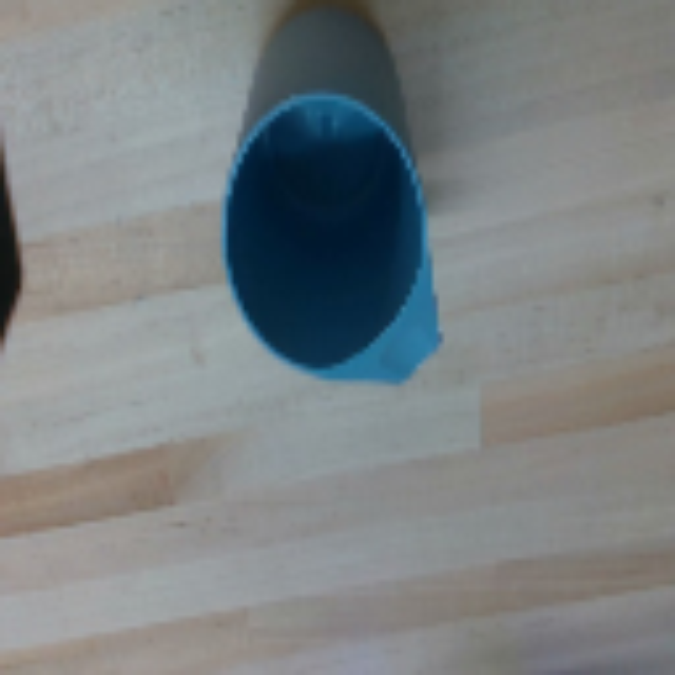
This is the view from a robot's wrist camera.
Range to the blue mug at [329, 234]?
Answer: Depth: 13.3 in.
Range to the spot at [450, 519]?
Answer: Depth: 16.5 in.
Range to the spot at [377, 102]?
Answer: Depth: 9.4 in.
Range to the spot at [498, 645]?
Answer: Depth: 18.2 in.
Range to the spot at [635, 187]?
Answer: Depth: 13.4 in.
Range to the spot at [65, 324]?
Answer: Depth: 14.1 in.
